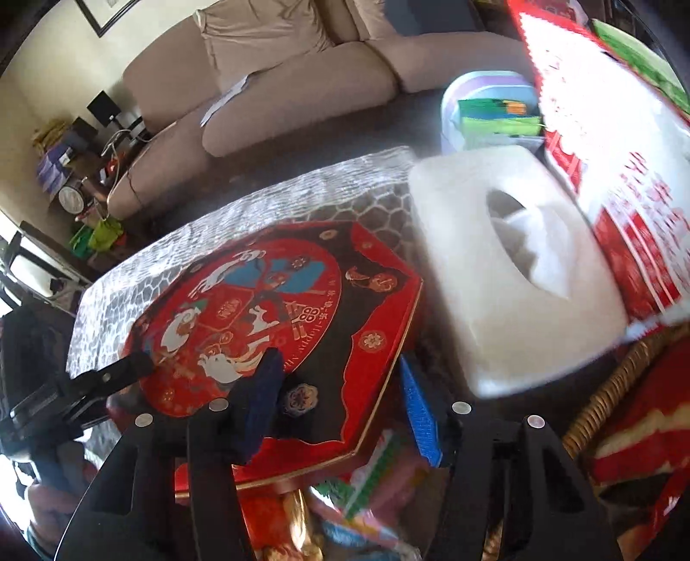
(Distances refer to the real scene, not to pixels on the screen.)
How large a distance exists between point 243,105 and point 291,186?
0.567 meters

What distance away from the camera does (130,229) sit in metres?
0.961

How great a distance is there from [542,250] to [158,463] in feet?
0.635

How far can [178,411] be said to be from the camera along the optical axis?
12.7 centimetres

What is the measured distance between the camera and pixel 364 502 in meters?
0.125

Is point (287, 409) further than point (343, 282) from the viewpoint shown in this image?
No

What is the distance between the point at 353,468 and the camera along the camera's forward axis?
0.102 metres

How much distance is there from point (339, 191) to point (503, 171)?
0.208 metres

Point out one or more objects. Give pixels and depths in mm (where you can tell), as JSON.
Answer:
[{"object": "beige sofa", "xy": [280, 86], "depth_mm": 630}, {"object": "red printed bag", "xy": [625, 194]}, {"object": "open red container", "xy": [183, 483]}, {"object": "white tissue box", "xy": [518, 276], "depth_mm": 117}, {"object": "wicker basket", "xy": [613, 389]}]

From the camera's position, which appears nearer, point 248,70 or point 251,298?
point 251,298

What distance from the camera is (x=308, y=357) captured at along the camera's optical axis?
132 millimetres

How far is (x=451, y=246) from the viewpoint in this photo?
0.142 metres

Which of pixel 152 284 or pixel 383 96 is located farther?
pixel 383 96

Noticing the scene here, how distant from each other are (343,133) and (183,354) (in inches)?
30.54

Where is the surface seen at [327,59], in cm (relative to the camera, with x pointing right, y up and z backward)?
(-3.8, 76.8, -65.6)

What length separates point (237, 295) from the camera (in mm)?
192

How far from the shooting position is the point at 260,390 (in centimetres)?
9.2

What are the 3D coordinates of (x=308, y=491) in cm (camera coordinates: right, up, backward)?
(-2.2, -14.5, -14.7)
